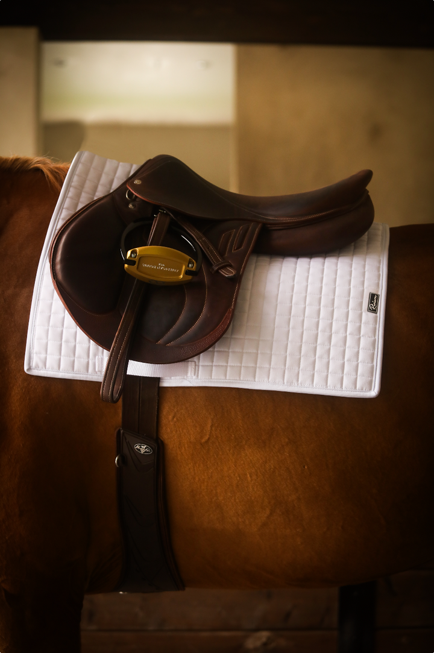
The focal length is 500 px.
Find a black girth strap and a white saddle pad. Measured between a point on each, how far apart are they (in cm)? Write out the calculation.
Black girth strap: pixel (143, 492), depth ~ 93.5 cm
White saddle pad: pixel (264, 327), depth ~ 92.5 cm
Difference in the image plane ~ 38.0 cm
Depth difference = 93.5 - 92.5 = 1.0 cm
Total distance = sqrt(difference in the image plane**2 + depth difference**2) = sqrt(38.0**2 + 1.0**2) = 38.0 cm
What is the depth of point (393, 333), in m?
0.944
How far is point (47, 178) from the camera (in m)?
1.036
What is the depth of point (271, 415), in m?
0.913
